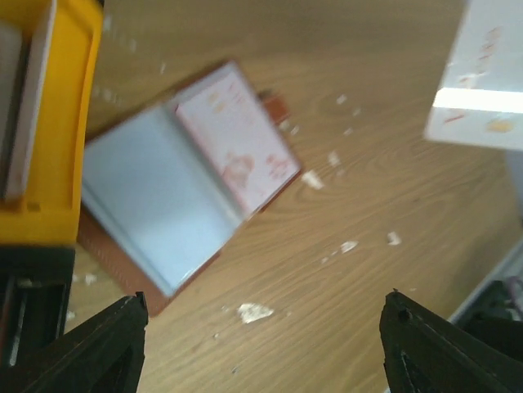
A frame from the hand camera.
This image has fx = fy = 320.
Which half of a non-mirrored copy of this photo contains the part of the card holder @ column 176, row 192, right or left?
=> left
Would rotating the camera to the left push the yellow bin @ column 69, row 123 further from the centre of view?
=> no
